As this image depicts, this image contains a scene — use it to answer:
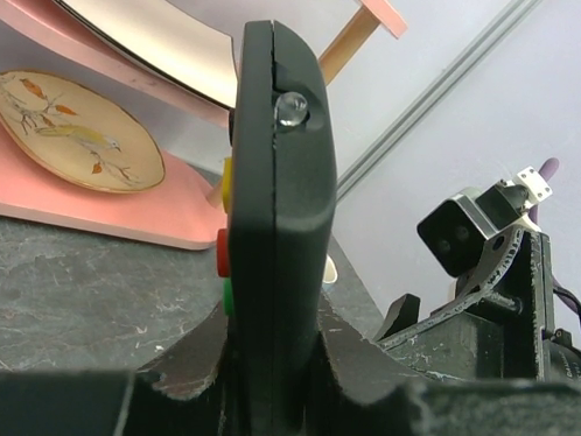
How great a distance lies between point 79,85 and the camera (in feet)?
1.907

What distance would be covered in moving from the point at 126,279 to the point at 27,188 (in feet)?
0.423

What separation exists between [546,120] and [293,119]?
2.724ft

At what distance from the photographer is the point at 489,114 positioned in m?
0.837

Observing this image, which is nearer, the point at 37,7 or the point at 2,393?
the point at 2,393

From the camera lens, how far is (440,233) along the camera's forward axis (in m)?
0.281

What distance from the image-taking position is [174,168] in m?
0.644

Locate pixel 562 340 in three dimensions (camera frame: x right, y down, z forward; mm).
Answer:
(133, 60, 221)

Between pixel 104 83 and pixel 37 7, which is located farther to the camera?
pixel 104 83

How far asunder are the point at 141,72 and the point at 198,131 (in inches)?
15.38

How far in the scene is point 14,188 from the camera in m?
0.419

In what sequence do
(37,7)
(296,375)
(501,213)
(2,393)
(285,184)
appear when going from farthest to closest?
(37,7)
(501,213)
(296,375)
(285,184)
(2,393)

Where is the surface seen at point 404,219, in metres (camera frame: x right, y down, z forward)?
(0.223, 0.004, 0.901)

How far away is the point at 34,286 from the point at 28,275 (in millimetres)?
12

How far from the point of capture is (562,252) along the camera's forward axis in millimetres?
706

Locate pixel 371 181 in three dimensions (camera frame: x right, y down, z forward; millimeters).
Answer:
(171, -77, 974)

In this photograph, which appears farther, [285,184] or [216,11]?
[216,11]

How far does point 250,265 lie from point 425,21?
843 mm

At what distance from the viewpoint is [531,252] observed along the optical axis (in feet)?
0.631

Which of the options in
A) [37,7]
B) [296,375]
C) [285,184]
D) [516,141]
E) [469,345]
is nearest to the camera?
[285,184]

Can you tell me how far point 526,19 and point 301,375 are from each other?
3.087 ft

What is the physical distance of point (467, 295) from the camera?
186mm

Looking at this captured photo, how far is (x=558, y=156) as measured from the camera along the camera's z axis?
743 mm
